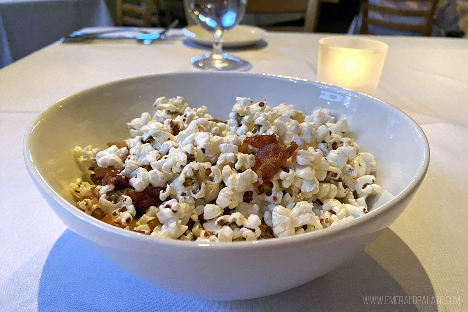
the frosted glass candle holder width	2.6 in
